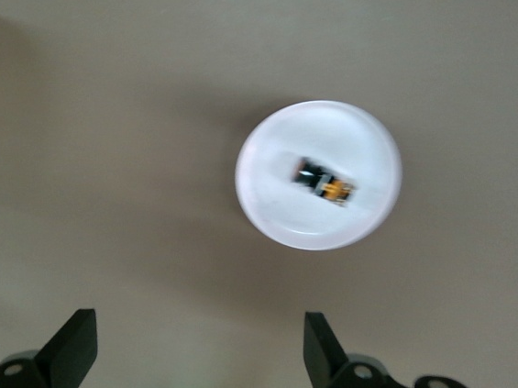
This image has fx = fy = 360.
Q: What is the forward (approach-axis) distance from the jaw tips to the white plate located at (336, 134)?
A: 25.6 centimetres.
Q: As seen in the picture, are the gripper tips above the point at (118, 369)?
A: Yes.
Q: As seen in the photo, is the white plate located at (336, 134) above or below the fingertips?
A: Above.
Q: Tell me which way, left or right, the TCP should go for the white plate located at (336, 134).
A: Right.
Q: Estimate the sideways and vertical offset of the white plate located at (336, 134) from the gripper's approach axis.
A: Right 13.9 centimetres, up 9.6 centimetres.
